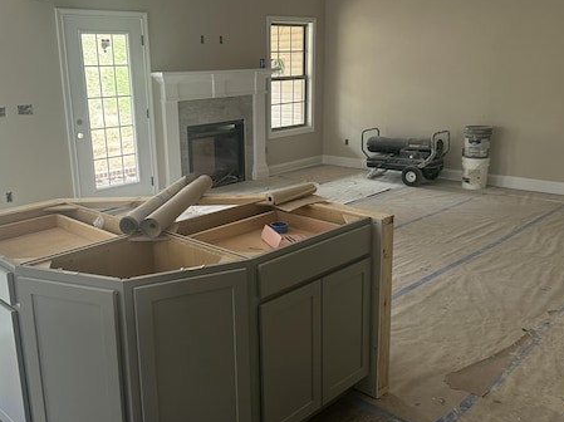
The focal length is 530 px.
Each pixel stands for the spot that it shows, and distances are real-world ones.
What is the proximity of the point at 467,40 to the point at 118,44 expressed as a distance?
4.52 m

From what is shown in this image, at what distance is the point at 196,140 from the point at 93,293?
5.31 metres

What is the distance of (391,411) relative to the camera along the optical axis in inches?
107

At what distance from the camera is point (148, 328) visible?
184 centimetres

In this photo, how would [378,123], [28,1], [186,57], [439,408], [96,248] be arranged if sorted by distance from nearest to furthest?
[96,248] < [439,408] < [28,1] < [186,57] < [378,123]

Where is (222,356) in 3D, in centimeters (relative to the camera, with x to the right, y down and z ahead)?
(-22, 54, 200)

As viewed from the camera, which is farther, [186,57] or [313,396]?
[186,57]

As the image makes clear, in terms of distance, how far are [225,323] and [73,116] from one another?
14.3 feet

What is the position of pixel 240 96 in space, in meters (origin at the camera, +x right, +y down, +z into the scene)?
(-0.58, -1.60, 7.38)

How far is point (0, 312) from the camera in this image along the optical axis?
6.81 feet

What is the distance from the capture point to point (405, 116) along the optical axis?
802 cm

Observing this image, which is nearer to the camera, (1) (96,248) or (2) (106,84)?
(1) (96,248)

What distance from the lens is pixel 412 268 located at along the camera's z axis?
451 centimetres

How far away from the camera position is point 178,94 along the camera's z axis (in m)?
6.50

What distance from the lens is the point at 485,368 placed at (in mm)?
3112

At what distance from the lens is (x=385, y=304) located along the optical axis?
106 inches

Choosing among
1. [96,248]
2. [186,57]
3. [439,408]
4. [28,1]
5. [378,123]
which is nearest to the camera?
[96,248]

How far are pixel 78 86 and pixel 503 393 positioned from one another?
4.82m

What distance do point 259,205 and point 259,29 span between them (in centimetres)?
531

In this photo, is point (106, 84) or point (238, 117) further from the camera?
point (238, 117)

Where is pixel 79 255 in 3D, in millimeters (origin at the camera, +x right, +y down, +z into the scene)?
(-834, 184, 2152)

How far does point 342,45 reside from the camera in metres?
8.39

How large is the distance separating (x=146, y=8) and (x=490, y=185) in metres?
5.01
